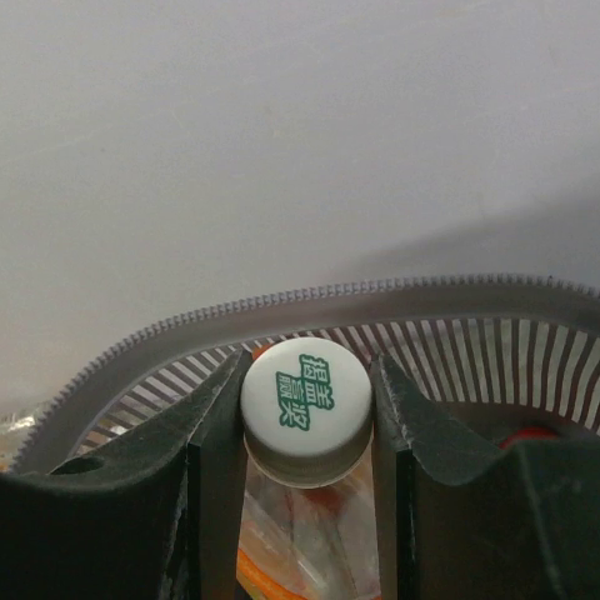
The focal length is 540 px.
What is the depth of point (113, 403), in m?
0.204
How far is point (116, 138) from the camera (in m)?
0.273
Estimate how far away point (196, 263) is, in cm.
36.8
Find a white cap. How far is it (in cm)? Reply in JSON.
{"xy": [306, 386], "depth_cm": 12.7}
